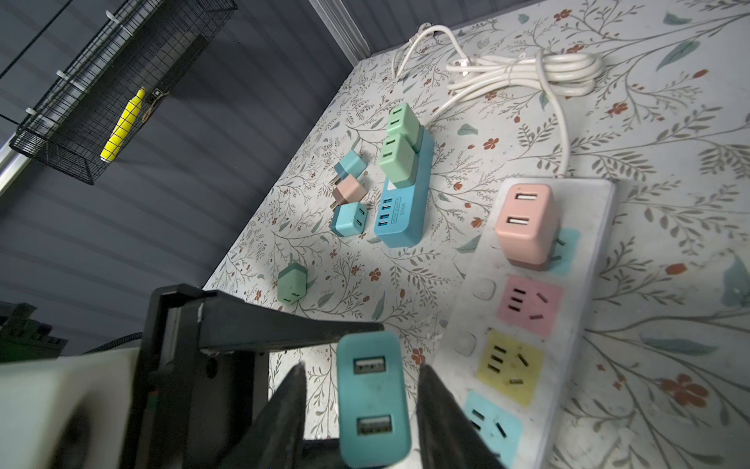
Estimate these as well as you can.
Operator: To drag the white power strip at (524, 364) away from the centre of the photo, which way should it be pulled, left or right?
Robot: right
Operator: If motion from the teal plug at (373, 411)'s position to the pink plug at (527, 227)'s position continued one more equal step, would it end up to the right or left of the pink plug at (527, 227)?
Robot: right
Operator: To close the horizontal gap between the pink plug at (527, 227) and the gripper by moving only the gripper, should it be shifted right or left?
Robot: right
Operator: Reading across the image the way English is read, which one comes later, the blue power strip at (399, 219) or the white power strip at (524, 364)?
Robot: the white power strip
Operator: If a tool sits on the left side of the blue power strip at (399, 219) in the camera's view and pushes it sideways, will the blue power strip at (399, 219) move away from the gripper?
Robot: yes
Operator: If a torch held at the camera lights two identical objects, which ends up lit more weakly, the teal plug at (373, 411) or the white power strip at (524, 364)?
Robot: the white power strip
